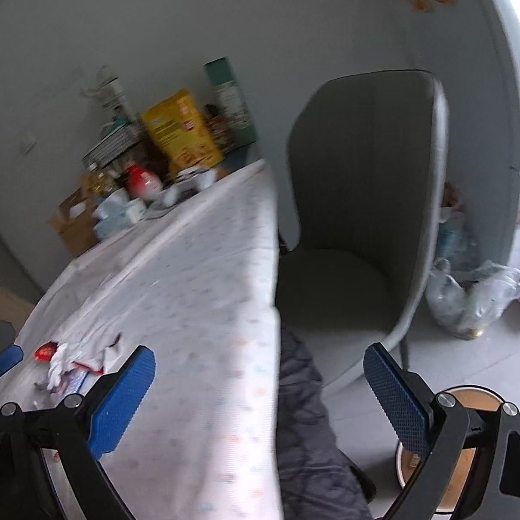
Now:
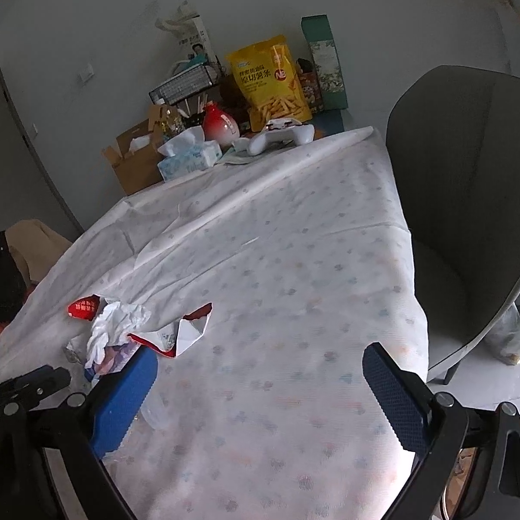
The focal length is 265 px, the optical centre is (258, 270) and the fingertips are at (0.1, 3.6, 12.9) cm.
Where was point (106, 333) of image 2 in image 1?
[60, 365]
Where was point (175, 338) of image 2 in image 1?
[103, 361]
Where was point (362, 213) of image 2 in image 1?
[233, 243]
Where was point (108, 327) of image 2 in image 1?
[61, 361]
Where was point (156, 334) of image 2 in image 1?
[93, 360]
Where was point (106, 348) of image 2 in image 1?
[61, 374]
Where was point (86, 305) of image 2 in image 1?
[47, 350]
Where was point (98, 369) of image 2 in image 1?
[57, 390]
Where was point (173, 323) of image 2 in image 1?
[102, 351]
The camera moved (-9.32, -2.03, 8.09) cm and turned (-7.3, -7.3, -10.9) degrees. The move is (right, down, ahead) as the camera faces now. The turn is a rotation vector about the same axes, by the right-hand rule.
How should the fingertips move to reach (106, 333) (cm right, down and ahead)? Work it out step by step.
Same point in image 1: (60, 365)
Lens distortion: too large to triangulate
Estimated depth ≈ 21.5 cm
Right of the camera ≈ -14.3 cm
Down from the camera ≈ 6.0 cm
From the fingertips = (right, down, depth) - fingertips = (-14.3, 6.0, 21.5) - (0.1, 3.6, 12.9) = (-14.4, 2.4, 8.6) cm
Between the fingers? no
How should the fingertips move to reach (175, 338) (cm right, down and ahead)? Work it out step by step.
Same point in image 1: (103, 361)
Lens distortion: too large to triangulate
Estimated depth ≈ 22.2 cm
Right of the camera ≈ -7.4 cm
Down from the camera ≈ 6.1 cm
From the fingertips = (right, down, depth) - fingertips = (-7.4, 6.1, 22.2) - (0.1, 3.6, 12.9) = (-7.5, 2.5, 9.3) cm
Between the fingers? no
